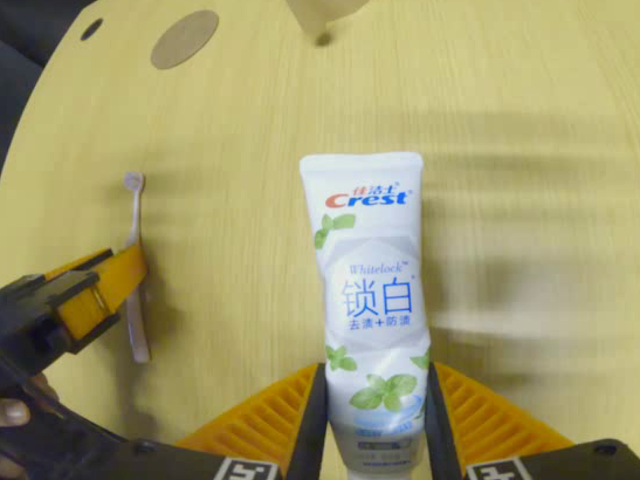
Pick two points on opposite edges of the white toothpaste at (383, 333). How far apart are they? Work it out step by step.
Actual span ≈ 3.4 cm
Opposite edges: (326, 336), (429, 331)
Apparent span = √((429 - 326)² + (336 - 331)²) = 103 px
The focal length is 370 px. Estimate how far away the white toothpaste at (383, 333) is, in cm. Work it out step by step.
Depth = focal length × actual span / apparent span = 370 × 3.4 / 103 = 12.2 cm
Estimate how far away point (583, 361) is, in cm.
19.3
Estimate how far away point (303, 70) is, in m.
0.306
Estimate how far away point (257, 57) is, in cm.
32.6
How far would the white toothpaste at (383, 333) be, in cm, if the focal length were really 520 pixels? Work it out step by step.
Depth = focal length × actual span / apparent span = 520 × 3.4 / 103 = 17.2 cm
